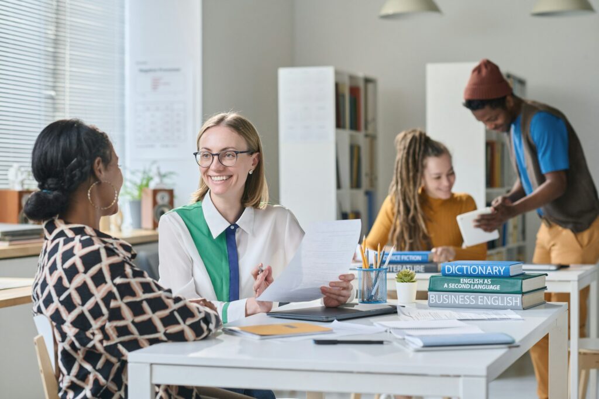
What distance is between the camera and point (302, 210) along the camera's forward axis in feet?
17.3

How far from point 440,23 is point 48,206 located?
5.02 m

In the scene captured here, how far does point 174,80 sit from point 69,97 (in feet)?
2.35

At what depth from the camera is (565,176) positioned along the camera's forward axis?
147 inches

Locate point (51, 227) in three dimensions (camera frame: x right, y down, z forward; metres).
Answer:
(-0.50, 0.06, 1.54)

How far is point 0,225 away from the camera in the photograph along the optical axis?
370cm

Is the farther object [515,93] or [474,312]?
[515,93]

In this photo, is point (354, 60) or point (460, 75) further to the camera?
point (354, 60)

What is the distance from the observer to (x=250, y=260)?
2.20 meters

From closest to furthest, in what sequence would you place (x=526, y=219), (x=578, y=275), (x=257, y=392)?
(x=257, y=392) → (x=578, y=275) → (x=526, y=219)

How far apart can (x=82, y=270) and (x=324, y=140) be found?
12.7 feet

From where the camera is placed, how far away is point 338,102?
537 centimetres

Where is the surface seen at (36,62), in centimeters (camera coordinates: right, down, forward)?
(-154, -80, 446)

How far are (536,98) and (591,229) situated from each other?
227 centimetres

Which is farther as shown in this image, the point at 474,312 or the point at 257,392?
the point at 257,392

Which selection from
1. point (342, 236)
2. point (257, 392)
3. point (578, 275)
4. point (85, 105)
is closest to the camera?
point (342, 236)

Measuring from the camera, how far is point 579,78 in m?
5.71

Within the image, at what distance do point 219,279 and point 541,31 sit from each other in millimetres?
4426

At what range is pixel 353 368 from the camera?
4.11ft

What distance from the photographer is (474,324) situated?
5.40 ft

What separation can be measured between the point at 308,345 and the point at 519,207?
2.43 metres

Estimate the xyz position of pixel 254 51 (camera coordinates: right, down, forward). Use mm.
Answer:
(-343, -1134, 5852)

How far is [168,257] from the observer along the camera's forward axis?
2131mm
